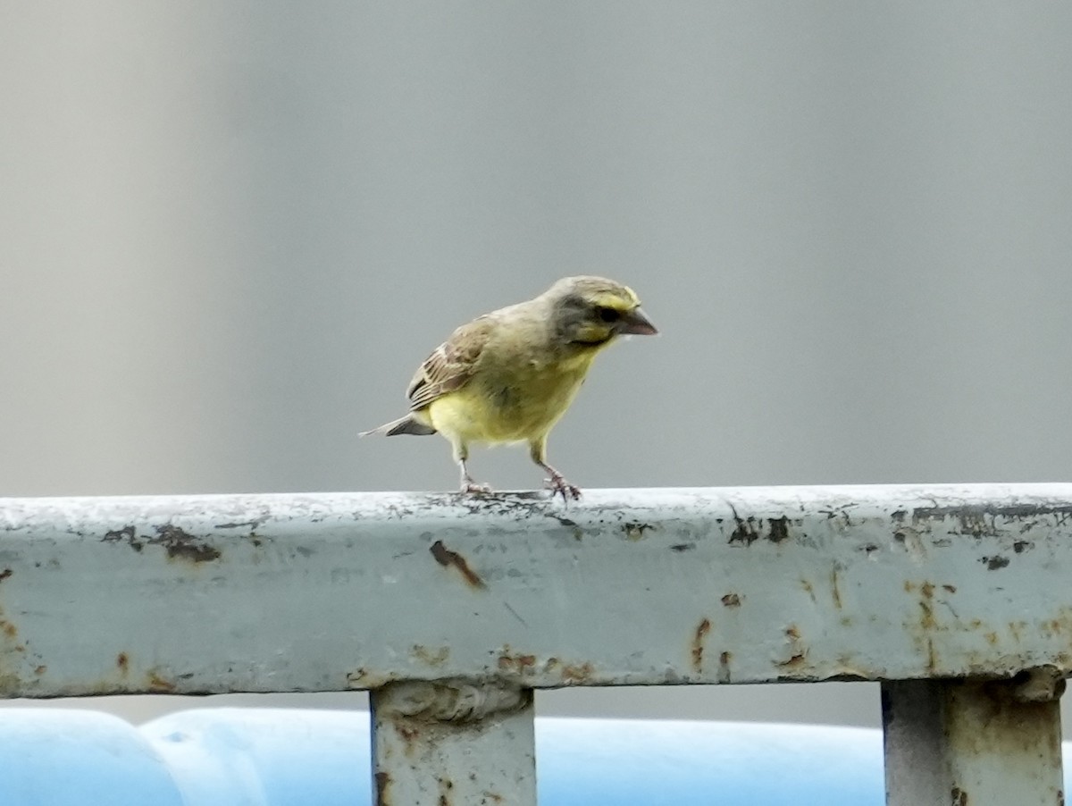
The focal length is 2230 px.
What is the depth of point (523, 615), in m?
0.42
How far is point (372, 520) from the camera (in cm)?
42.5
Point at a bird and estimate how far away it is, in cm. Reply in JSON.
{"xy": [518, 372], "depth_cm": 71.2}
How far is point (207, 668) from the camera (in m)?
0.41
